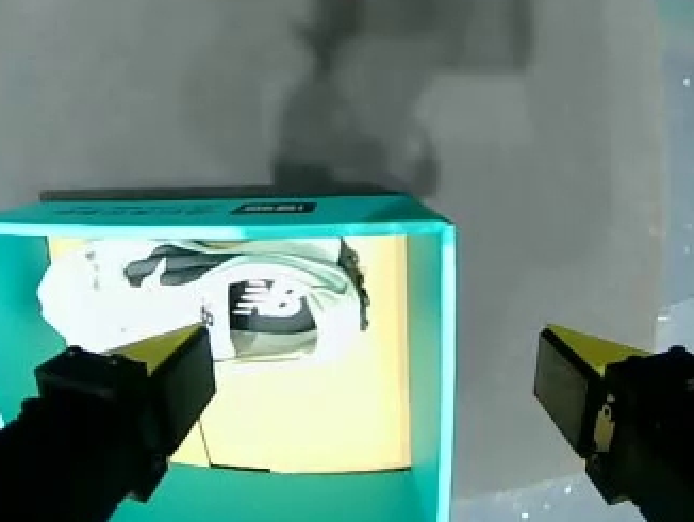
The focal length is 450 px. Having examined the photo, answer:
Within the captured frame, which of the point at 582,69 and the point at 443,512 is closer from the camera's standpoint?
the point at 443,512

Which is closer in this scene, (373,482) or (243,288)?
(243,288)

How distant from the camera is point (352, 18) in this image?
1.133 feet

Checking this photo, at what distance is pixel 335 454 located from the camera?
1.431ft

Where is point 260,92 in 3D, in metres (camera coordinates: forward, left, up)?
(0.361, 0.076, 0.140)

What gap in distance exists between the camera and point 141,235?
249 mm

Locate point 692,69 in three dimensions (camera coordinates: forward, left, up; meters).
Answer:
(1.029, -1.105, 0.562)

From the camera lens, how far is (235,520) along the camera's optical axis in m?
0.37

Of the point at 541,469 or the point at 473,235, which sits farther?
the point at 541,469

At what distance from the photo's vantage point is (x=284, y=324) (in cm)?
35.2

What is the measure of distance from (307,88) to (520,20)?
0.20 meters

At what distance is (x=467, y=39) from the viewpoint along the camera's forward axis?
1.148 ft

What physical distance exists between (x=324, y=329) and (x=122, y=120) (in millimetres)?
265

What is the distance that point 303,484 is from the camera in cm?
42.5

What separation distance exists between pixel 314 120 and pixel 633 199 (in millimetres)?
325

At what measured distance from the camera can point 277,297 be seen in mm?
349

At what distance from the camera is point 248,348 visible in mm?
329

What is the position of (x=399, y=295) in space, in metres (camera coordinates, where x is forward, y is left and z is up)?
(0.400, -0.046, -0.031)

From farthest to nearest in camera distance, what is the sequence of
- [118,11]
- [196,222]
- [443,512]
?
1. [118,11]
2. [443,512]
3. [196,222]

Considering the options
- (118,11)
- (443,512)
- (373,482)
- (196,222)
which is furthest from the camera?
(373,482)

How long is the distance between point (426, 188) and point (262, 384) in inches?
9.38

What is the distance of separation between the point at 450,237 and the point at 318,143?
17.2 centimetres

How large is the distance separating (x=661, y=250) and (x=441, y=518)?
1.148ft
